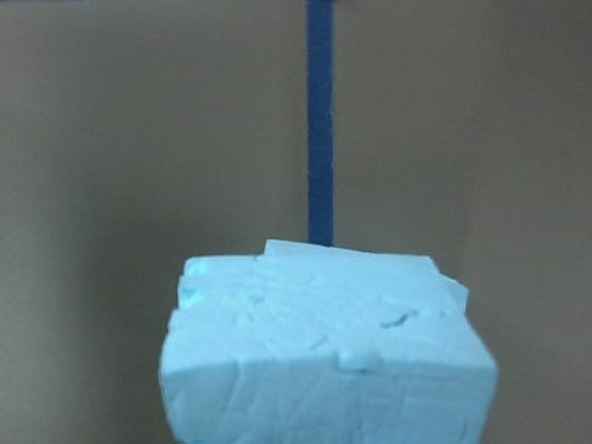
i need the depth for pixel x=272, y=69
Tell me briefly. From the viewpoint of this photo, pixel x=272, y=69 is 256 mm away.
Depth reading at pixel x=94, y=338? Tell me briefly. Relative to the camera, pixel x=94, y=338 sits at a depth of 260 mm.
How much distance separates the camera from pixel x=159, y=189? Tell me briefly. From where the picture was taken, pixel x=159, y=189 is about 256 mm away.
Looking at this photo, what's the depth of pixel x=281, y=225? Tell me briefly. Pixel x=281, y=225 sits 262 mm from the camera.
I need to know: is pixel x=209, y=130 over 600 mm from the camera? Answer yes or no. No
